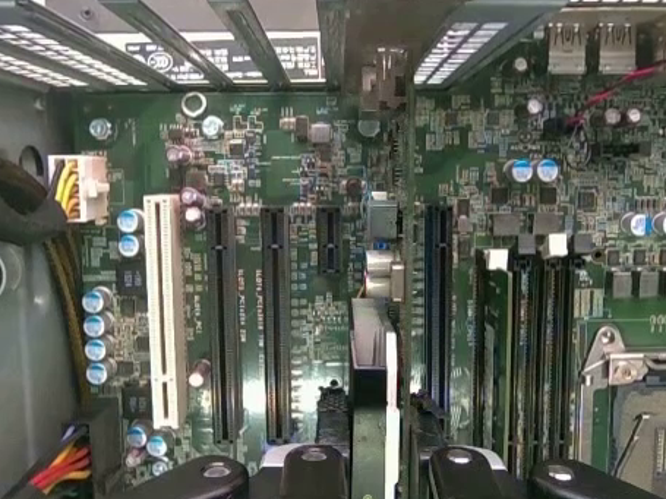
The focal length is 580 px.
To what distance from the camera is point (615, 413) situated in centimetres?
22.5

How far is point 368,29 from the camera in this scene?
0.12m

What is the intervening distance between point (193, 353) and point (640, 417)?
17.7cm

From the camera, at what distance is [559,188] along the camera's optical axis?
21.6cm

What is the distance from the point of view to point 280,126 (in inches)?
8.47

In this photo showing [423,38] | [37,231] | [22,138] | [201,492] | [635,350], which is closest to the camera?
[201,492]

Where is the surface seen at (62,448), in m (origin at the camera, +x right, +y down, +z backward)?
(-0.092, 0.068, -0.200)

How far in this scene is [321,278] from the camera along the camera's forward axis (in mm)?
222

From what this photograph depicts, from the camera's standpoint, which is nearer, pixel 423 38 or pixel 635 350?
pixel 423 38

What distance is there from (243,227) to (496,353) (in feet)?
0.35

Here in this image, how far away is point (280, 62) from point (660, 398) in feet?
0.63

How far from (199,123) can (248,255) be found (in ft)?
0.17

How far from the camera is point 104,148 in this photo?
0.22 metres

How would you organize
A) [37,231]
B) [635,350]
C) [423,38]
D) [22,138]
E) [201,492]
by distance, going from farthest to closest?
[635,350] > [22,138] > [37,231] > [423,38] > [201,492]

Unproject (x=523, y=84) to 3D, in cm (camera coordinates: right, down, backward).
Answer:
(7.1, -6.2, -21.0)

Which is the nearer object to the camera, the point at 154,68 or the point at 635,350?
the point at 154,68

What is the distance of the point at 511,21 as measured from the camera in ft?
0.38

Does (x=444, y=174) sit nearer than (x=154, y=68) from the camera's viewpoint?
No

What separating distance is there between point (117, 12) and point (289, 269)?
0.405 ft

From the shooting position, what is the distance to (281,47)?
152 mm

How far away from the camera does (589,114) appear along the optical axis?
8.24 inches

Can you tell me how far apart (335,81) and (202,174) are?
0.200 ft

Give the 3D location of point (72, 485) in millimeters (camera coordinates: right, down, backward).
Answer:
(-90, 81, -202)
